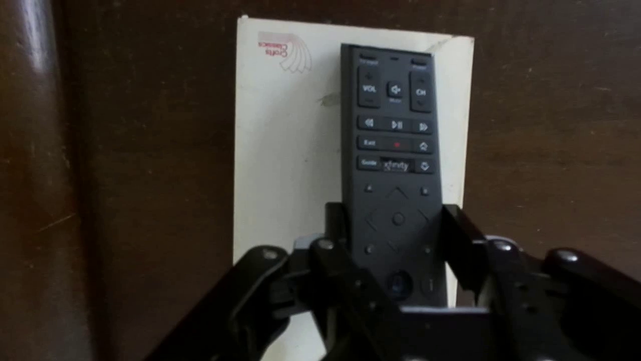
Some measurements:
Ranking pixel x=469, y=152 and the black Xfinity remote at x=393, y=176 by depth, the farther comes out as pixel x=469, y=152.
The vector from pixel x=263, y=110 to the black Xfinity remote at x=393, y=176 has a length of 0.076 meters.
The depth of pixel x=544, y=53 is 0.209 meters.
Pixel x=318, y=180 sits 0.197 meters from the camera.
